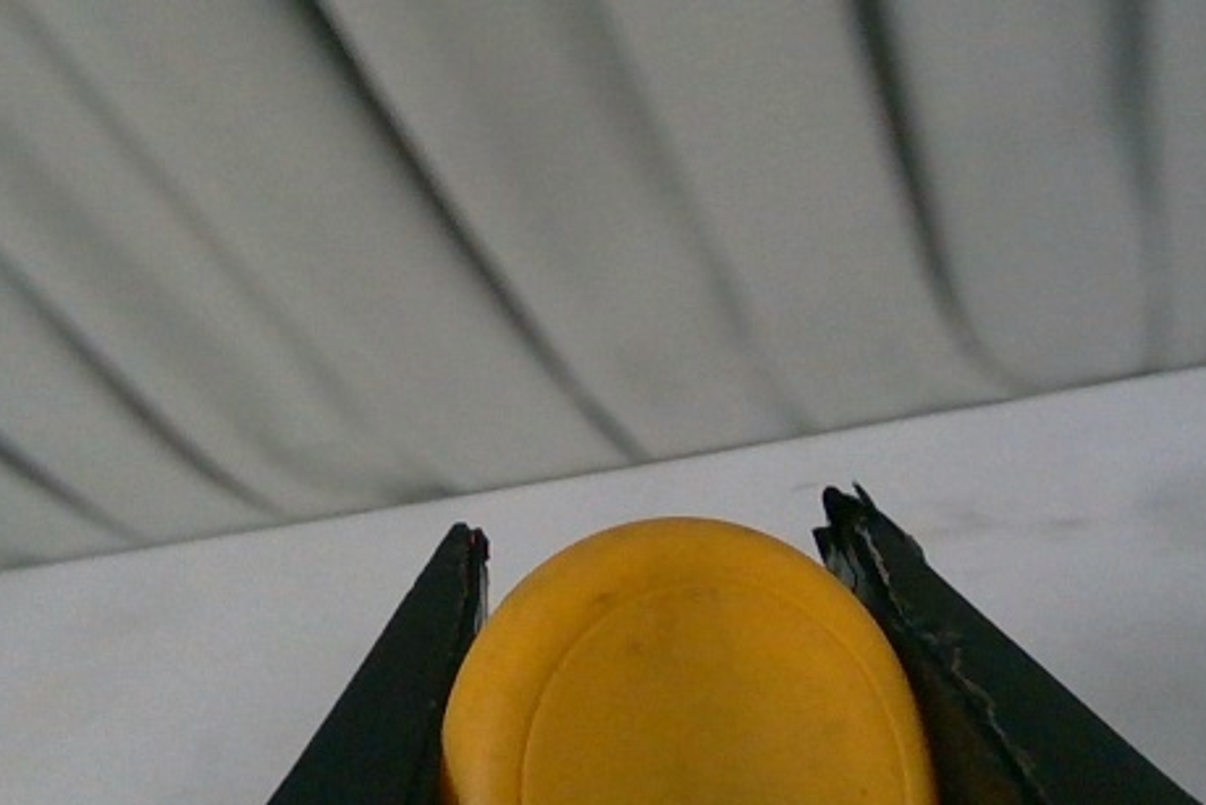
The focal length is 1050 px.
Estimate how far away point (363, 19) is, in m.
0.335
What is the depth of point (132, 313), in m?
0.492
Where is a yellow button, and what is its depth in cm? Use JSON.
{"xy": [685, 732], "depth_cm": 7.2}
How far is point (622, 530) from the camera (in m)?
0.079
